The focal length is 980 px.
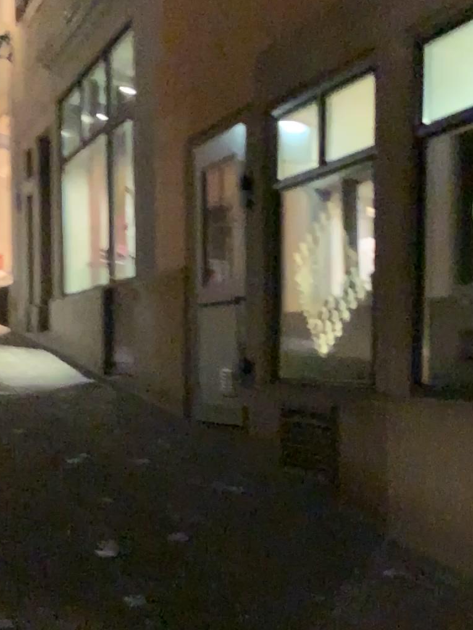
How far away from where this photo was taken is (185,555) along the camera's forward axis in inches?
159

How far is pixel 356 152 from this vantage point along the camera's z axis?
4827 millimetres

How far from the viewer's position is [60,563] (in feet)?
12.7

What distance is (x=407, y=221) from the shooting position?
14.6ft

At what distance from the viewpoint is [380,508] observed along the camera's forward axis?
4487 mm

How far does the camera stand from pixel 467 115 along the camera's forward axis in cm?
404

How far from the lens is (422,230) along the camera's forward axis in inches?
175

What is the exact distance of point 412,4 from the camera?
14.2 ft

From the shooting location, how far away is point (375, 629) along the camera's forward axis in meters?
3.30
